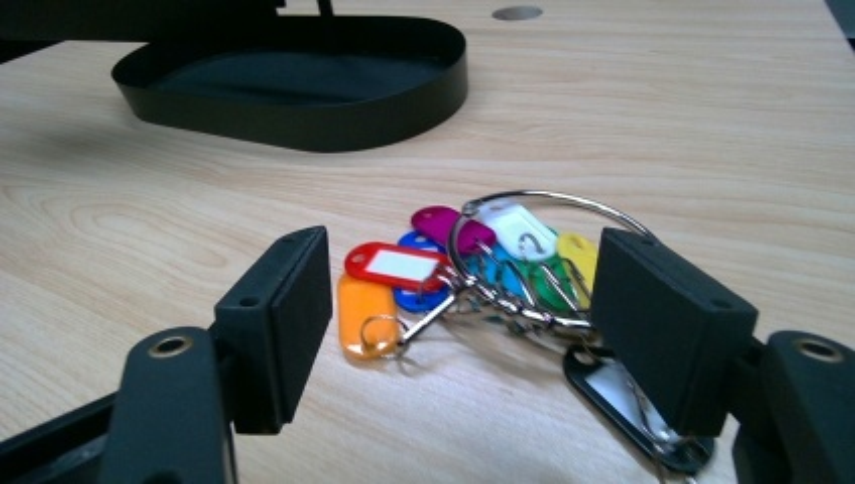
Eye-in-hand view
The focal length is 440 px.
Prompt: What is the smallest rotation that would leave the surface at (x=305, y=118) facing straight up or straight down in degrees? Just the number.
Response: 90

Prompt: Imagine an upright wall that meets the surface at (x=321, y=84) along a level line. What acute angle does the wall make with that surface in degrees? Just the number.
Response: 90

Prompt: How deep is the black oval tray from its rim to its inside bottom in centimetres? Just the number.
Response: 2.8

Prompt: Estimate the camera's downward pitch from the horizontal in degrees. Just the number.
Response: 42

